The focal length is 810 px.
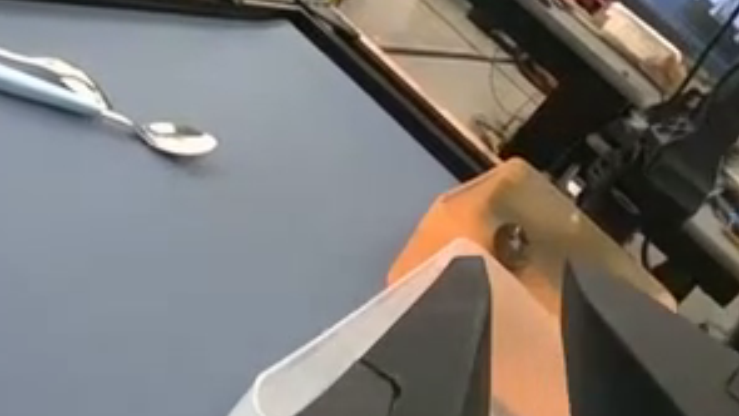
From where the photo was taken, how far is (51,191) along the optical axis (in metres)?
0.39

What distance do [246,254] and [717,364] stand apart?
39.0 centimetres

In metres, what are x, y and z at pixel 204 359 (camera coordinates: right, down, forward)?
(-0.070, 0.065, 0.367)

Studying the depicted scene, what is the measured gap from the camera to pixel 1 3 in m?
0.48

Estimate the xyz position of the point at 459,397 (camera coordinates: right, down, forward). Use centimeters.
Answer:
(0.8, 1.6, 6.8)

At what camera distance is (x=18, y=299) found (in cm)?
32.8

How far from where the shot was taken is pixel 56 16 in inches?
20.30

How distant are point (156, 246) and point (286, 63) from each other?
34.5 centimetres

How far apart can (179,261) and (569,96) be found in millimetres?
815

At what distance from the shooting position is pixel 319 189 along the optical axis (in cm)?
57.0

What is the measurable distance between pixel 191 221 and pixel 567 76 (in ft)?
2.56

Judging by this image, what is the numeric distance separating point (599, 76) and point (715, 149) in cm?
42.4

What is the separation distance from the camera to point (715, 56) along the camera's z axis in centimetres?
111.5

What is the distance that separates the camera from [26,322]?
1.058 feet

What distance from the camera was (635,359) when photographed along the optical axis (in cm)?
7.5

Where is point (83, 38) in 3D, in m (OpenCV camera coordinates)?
(-0.174, -0.105, 0.514)

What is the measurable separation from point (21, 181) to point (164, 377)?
11.4 centimetres

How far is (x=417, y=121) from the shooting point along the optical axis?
0.80m
